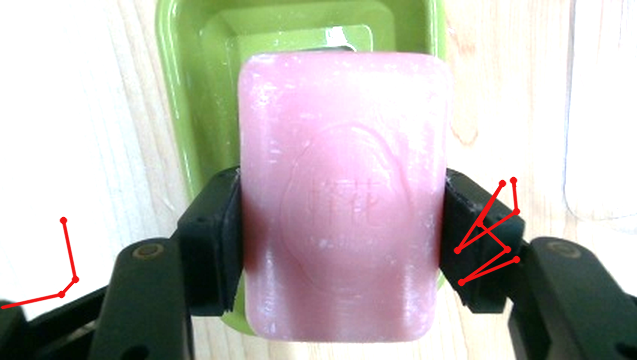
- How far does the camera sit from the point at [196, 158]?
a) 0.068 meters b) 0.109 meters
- b
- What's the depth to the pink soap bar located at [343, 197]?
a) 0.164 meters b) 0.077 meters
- b
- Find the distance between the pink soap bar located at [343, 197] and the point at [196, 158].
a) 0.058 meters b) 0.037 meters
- a
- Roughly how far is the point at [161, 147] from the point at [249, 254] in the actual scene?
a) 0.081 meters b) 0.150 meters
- a
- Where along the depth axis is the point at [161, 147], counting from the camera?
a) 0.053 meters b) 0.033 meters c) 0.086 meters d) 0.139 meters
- d
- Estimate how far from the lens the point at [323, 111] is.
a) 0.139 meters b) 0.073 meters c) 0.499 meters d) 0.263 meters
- b
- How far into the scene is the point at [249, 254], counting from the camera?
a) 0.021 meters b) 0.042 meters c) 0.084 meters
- c
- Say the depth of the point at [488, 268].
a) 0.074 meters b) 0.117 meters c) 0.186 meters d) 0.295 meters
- a
